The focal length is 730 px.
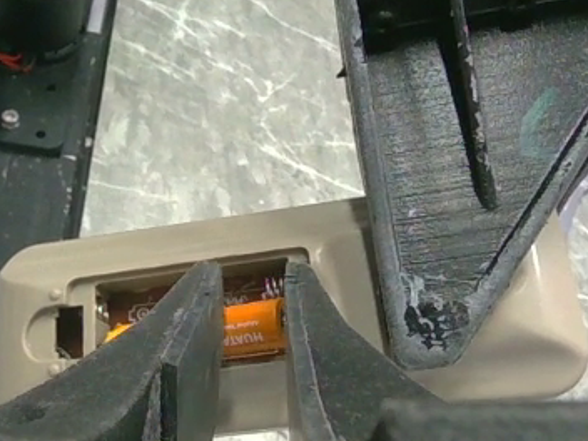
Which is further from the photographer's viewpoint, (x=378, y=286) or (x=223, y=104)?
(x=223, y=104)

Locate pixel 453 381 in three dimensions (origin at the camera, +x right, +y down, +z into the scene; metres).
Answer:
(0.032, 0.033, 0.149)

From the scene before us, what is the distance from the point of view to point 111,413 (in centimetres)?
7.4

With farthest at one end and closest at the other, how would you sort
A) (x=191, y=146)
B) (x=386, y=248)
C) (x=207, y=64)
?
(x=207, y=64) > (x=191, y=146) > (x=386, y=248)

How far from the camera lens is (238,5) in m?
0.600

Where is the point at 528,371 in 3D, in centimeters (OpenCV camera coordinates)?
(4.7, 3.0, 14.9)

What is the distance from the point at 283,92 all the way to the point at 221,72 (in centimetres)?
5.0

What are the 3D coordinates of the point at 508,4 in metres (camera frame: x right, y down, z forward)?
(0.046, -0.047, 0.155)

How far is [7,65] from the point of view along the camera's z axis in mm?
477

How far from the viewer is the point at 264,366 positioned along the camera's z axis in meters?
0.154

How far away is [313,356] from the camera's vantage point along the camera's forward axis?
95 millimetres

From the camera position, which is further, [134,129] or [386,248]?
[134,129]

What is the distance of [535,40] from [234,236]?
78 millimetres

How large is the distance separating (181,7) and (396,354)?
1.612 feet

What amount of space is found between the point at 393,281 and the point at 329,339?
46 mm

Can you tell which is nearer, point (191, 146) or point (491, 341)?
point (491, 341)

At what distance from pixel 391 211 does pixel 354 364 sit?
60 mm

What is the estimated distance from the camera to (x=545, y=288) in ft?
0.490

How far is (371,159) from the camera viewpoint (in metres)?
0.149

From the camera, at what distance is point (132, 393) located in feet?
0.269

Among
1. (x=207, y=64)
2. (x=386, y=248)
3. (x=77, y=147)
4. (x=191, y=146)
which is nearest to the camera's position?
(x=386, y=248)

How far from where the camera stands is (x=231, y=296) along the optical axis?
164 millimetres

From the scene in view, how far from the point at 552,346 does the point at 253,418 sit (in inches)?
2.48
